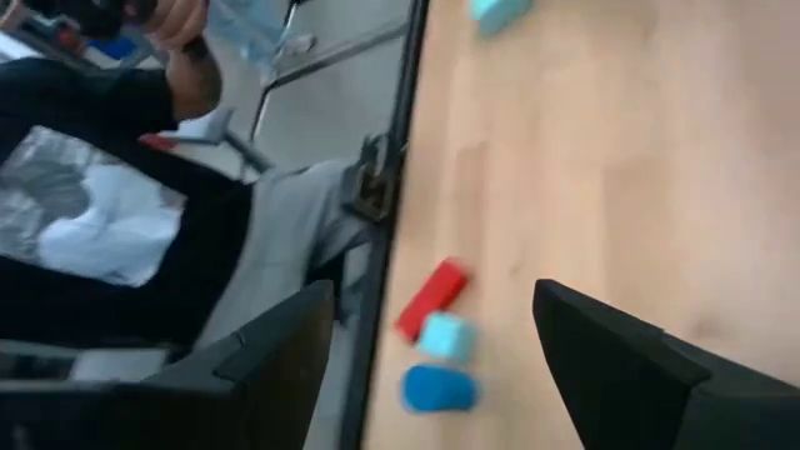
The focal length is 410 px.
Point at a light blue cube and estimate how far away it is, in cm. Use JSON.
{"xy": [445, 336], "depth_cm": 30.1}
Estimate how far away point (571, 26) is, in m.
0.374
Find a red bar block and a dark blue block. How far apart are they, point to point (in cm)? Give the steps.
Red bar block: pixel (430, 300), depth ≈ 33.1 cm
Dark blue block: pixel (436, 388), depth ≈ 25.8 cm
Offset across the image ≈ 4.2 cm
Depth offset = 33.1 - 25.8 = 7.3 cm
Straight-line distance = √(offset across the image² + depth offset²) = √(4.2² + 7.3²) = 8.4 cm
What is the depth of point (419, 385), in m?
0.260
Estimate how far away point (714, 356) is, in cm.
6.2
